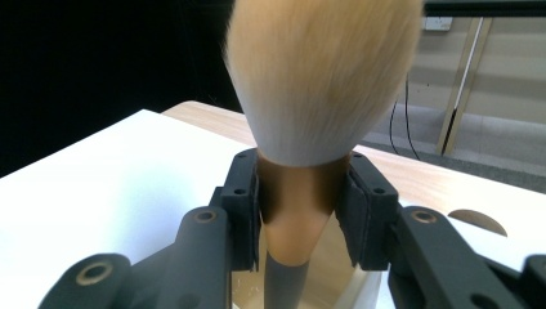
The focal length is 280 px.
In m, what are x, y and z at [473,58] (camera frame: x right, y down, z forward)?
(0.789, -0.375, 1.092)

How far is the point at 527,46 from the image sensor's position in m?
0.992

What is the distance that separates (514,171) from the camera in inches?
50.68

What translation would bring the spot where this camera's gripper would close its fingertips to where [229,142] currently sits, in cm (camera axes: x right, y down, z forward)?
(-7.1, -2.4, 29.7)

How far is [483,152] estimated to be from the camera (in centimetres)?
131.8

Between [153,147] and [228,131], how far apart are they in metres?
0.119

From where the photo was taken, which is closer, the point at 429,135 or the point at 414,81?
the point at 414,81

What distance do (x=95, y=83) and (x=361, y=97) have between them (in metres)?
1.218

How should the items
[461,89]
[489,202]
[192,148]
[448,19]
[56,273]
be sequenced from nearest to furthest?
[56,273]
[489,202]
[192,148]
[448,19]
[461,89]

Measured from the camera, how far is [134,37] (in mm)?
1089

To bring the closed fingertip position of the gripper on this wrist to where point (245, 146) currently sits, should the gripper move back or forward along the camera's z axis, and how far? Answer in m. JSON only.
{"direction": "forward", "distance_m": 0.282}

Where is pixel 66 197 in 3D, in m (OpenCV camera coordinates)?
(-0.255, 0.054, 0.344)

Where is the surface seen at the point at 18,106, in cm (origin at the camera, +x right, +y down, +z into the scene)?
(-82.0, -15.4, 89.8)

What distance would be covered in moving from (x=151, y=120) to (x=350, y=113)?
0.495 meters

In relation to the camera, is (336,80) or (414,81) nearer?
(336,80)

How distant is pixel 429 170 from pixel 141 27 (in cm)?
115.6

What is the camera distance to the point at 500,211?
28.4 cm

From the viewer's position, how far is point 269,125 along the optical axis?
70 millimetres

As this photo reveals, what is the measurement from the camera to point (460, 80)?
1.158 metres

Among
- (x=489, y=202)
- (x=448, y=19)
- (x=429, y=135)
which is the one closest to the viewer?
(x=489, y=202)

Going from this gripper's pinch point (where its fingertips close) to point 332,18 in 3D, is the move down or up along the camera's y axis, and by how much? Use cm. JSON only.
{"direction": "up", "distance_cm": 3.2}

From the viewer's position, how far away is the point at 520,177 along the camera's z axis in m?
1.260

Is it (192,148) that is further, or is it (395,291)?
(192,148)

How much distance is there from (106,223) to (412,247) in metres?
0.324

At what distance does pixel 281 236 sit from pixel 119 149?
1.330ft

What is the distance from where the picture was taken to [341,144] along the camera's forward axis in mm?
75

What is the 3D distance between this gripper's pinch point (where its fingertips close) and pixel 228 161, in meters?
0.268
